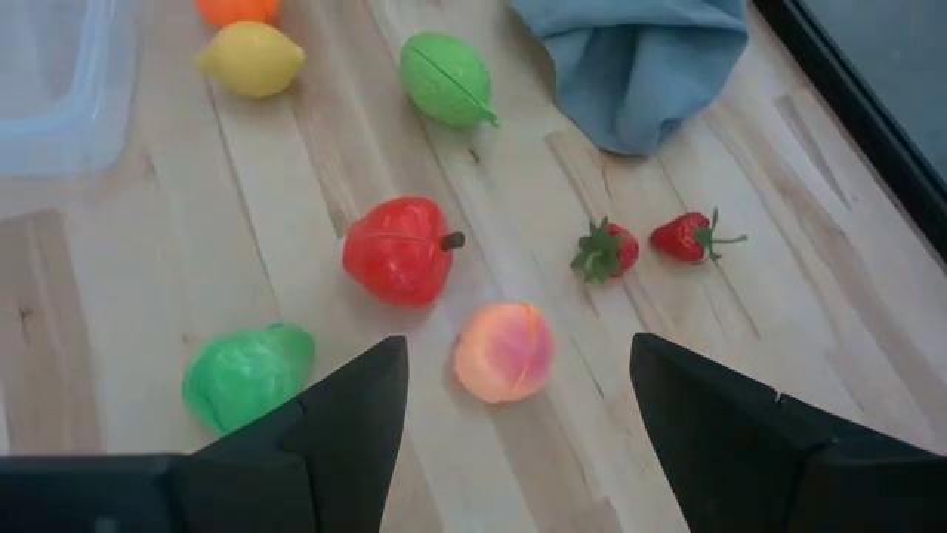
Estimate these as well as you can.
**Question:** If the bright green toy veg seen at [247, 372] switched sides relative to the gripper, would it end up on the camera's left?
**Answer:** No

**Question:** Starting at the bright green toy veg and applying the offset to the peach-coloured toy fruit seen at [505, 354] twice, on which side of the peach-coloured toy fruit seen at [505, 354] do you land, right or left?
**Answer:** Right

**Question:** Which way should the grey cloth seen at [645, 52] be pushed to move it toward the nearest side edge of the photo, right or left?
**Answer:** Right

